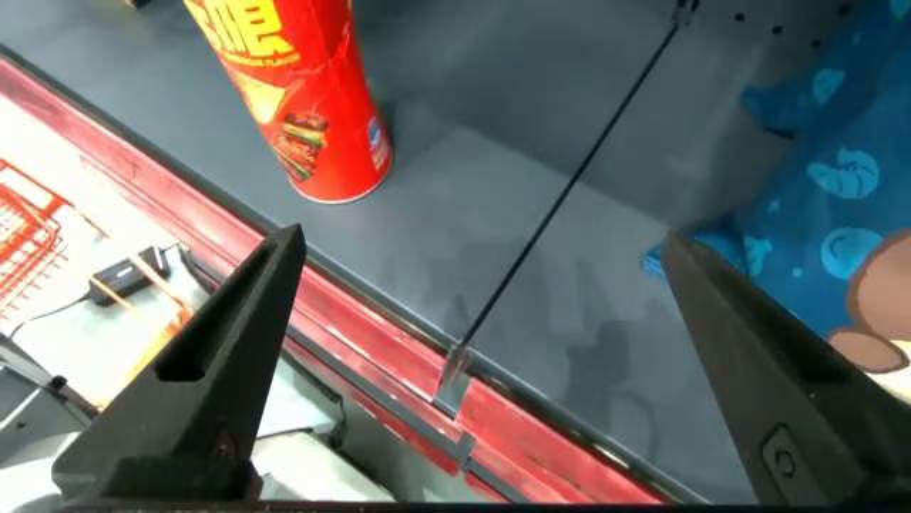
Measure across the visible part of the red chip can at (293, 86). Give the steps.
True span ≈ 5.9 cm
Edge pixels: (251, 112), (357, 48)
Span in pixels = √((357 - 251)² + (112 - 48)²) = 124 px
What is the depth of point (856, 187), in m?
0.163
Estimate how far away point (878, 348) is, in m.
0.162
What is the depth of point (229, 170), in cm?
30.9
